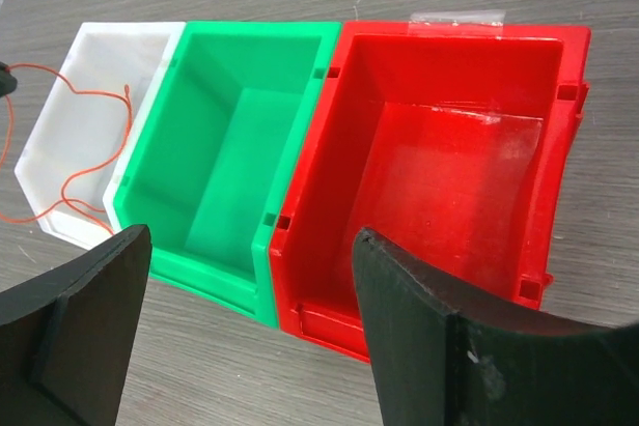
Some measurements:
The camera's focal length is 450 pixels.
With respect to the white bin at (120, 53), the red bin at (447, 120) is positioned to the right in the frame.
As seen in the photo, from the green bin at (209, 172) the gripper is off to the right.
For the white bin at (120, 53) versus the green bin at (209, 172) in the camera frame, the vertical direction is up.
Looking at the image, the white bin at (120, 53) is positioned relative to the red bin at (447, 120) in this vertical direction: up.
